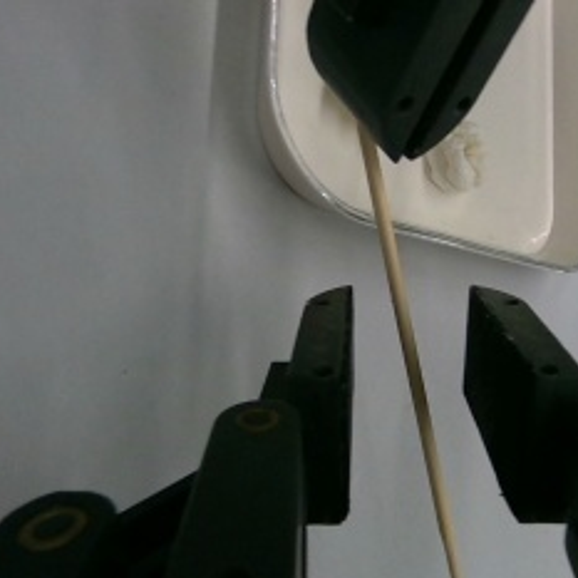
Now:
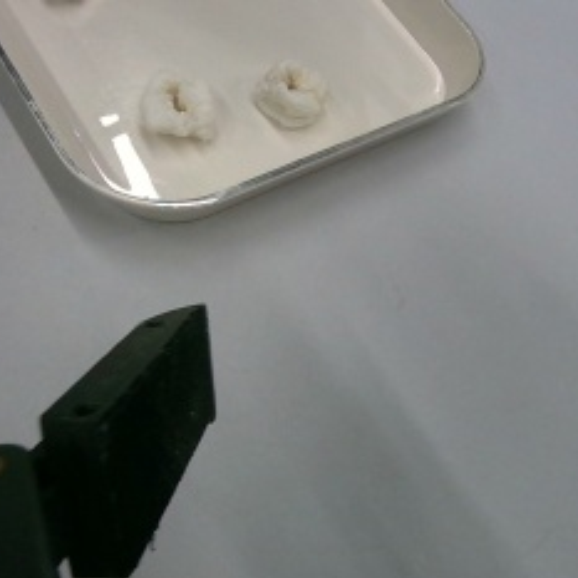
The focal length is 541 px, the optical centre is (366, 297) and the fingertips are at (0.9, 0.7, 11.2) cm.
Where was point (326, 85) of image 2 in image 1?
[487, 175]
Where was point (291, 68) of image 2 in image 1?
[477, 138]
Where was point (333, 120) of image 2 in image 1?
[466, 201]
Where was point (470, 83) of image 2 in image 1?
[571, 261]
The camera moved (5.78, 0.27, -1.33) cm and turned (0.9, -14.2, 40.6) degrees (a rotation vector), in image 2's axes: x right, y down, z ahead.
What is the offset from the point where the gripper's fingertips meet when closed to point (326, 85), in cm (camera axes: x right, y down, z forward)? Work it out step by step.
In image 1: (487, 175)
Lens distortion: small
With the camera's turn undone = (487, 175) rotated by (-0.9, 14.2, -40.6) degrees = (509, 76)
Disparity in x = 509 - 326 = 183 px
Pixels from centre = 509 - 366 = 143 px
Depth = (focal length · move right - pixels from centre · move ahead) / disparity = (541 · 5.78 - 143 · (-1.33)) / 183 = (3126.98 - (-190.19)) / 183 = 3317.17 / 183 = 18.1 cm
Right of the camera = (x - centre x) · depth / focal length = (326 - 366) · 18.1 / 541 = -1.3 cm
Down from the camera = (y - centre y) · depth / focal length = (85 - 297) · 18.1 / 541 = -7.1 cm
Offset = (right, down, depth) - fingertips = (-1.3, -7.1, 18.1) - (0.9, 0.7, 11.2) = (-2.2, -7.8, 6.9) cm
Is that point where the fingertips would close? no
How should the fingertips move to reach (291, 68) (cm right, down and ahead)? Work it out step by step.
In image 1: (477, 138)
Lens distortion: small
With the camera's turn undone = (477, 138) rotated by (-0.9, 14.2, -40.6) degrees = (475, 56)
Disparity in x = 475 - 291 = 184 px
Pixels from centre = 475 - 366 = 109 px
Depth = (focal length · move right - pixels from centre · move ahead) / disparity = (541 · 5.78 - 109 · (-1.33)) / 184 = (3126.98 - (-144.97)) / 184 = 3271.95 / 184 = 17.8 cm
Right of the camera = (x - centre x) · depth / focal length = (291 - 366) · 17.8 / 541 = -2.5 cm
Down from the camera = (y - centre y) · depth / focal length = (68 - 297) · 17.8 / 541 = -7.5 cm
Offset = (right, down, depth) - fingertips = (-2.5, -7.5, 17.8) - (0.9, 0.7, 11.2) = (-3.4, -8.2, 6.6) cm
Is that point where the fingertips would close? no
